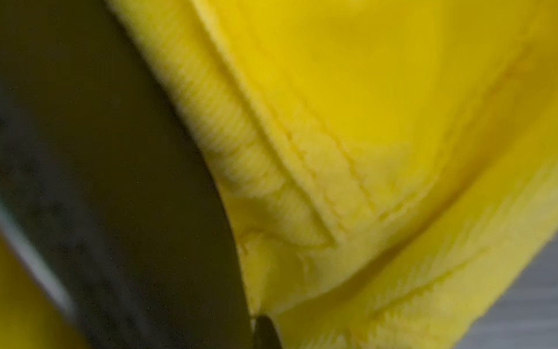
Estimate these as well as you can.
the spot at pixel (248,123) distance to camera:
0.07 meters
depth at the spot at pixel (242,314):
0.07 meters
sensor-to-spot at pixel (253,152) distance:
0.08 meters
